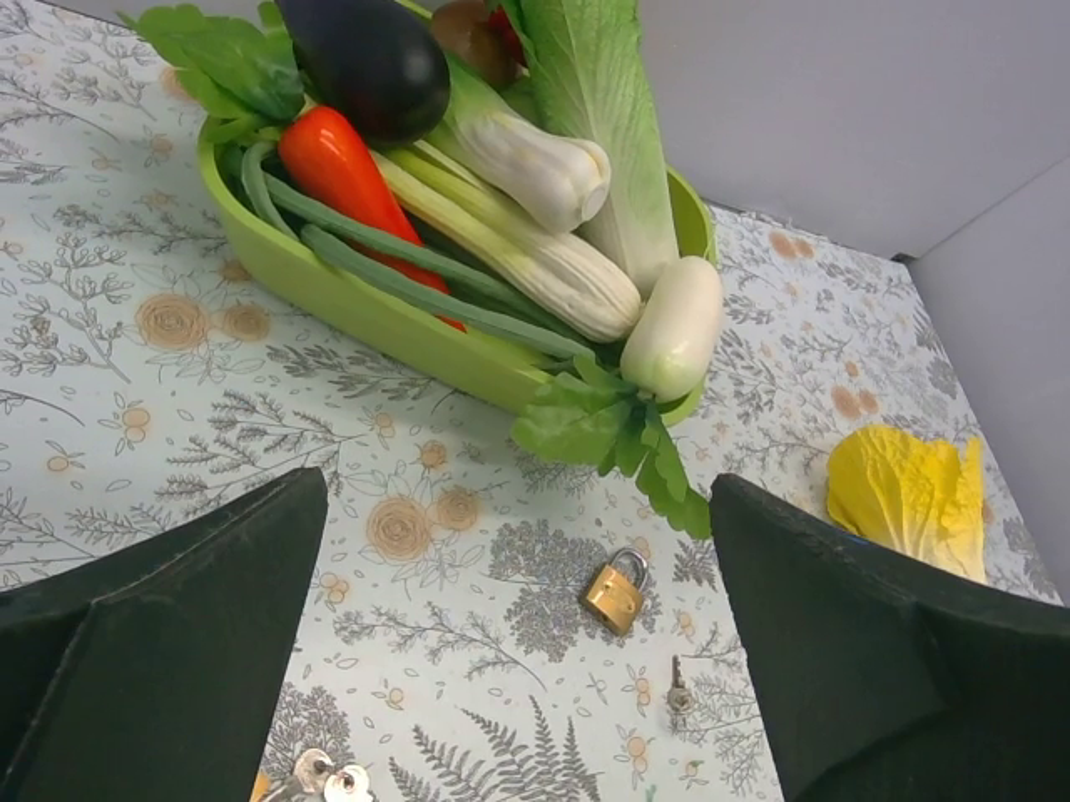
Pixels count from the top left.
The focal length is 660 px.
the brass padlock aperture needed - 0.036 metres
